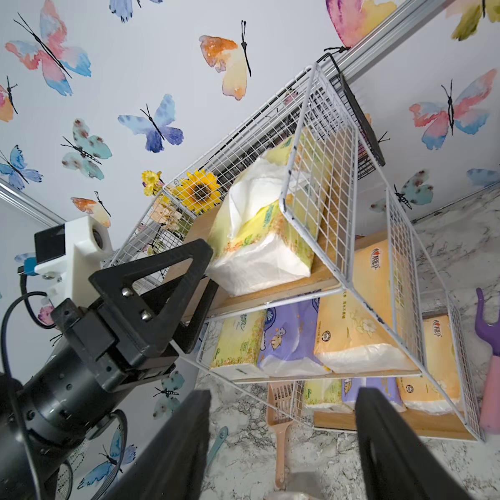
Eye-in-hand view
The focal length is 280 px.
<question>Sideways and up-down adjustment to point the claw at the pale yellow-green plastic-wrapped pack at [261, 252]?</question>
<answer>left by 0.4 in, then up by 0.1 in</answer>
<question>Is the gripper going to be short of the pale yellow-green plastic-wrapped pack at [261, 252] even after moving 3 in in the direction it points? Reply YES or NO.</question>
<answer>YES</answer>
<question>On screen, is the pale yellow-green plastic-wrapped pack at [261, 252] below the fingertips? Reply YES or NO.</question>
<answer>NO</answer>
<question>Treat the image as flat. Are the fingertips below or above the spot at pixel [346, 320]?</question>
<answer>below</answer>
